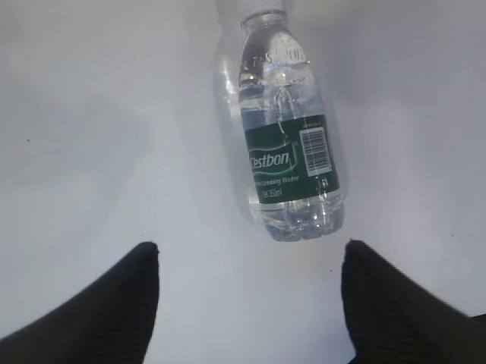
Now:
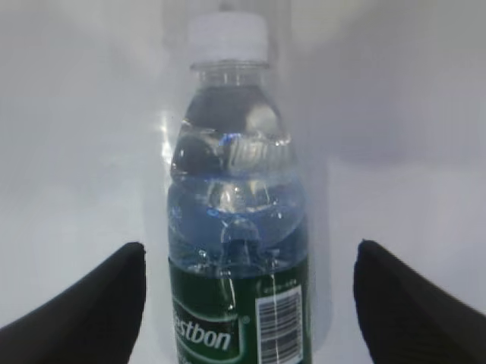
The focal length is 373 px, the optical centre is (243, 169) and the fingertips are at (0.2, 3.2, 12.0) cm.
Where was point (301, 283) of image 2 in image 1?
[323, 126]
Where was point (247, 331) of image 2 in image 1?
[297, 150]
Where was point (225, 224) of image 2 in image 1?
[275, 94]
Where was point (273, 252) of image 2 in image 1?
[304, 107]
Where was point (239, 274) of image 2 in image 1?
[287, 118]
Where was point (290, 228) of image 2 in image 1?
[311, 96]
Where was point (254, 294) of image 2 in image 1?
[298, 128]
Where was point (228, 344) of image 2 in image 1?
[288, 158]
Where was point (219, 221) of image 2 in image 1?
[271, 91]
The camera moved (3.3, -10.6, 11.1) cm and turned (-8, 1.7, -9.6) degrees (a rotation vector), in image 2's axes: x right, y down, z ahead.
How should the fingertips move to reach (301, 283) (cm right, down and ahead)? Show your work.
In image 1: (323, 126)
Lens distortion: small
Without the rotation = (323, 126) rotated by (8, -1.7, 9.6) degrees = (324, 86)
Shift in y = 86 - 283 = -197 px
Pixels from centre = 86 - 169 = -83 px
Depth = (focal length × move down - pixels from centre × move ahead) / shift = (373 × (-10.6) - (-83) × 11.1) / (-197) = (-3953.8 - (-921.3)) / (-197) = -3032.5 / (-197) = 15.4 cm
Right of the camera = (x - centre x) × depth / focal length = (301 - 243) × 15.4 / 373 = 2.4 cm
Down from the camera = (y - centre y) × depth / focal length = (283 - 169) × 15.4 / 373 = 4.7 cm
Offset = (right, down, depth) - fingertips = (2.4, 4.7, 15.4) - (0.2, 3.2, 12.0) = (2.2, 1.5, 3.4) cm
Is that point where the fingertips would close? no
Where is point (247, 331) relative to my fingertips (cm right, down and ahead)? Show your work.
In image 1: (297, 150)
Lens distortion: small
Without the rotation = (297, 150) rotated by (8, -1.7, 9.6) degrees = (293, 106)
Shift in y = 106 - 331 = -225 px
Pixels from centre = 106 - 169 = -63 px
Depth = (focal length × move down - pixels from centre × move ahead) / shift = (373 × (-10.6) - (-63) × 11.1) / (-225) = (-3953.8 - (-699.3)) / (-225) = -3254.5 / (-225) = 14.5 cm
Right of the camera = (x - centre x) × depth / focal length = (247 - 243) × 14.5 / 373 = 0.2 cm
Down from the camera = (y - centre y) × depth / focal length = (331 - 169) × 14.5 / 373 = 6.3 cm
Offset = (right, down, depth) - fingertips = (0.2, 6.3, 14.5) - (0.2, 3.2, 12.0) = (0.0, 3.1, 2.5) cm
Is that point where the fingertips would close? no
